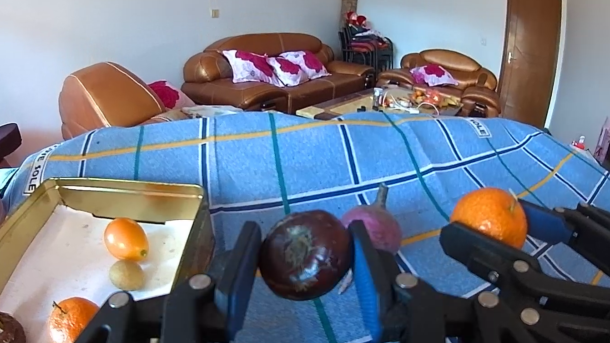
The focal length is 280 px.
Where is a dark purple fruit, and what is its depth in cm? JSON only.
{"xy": [306, 255], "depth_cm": 10.0}
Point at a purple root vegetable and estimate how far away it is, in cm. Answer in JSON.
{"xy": [378, 225], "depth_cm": 19.9}
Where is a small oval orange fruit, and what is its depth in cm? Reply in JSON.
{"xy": [126, 239], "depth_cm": 17.4}
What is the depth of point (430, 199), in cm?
28.1
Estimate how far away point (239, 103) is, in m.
1.940
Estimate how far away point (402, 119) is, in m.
0.349
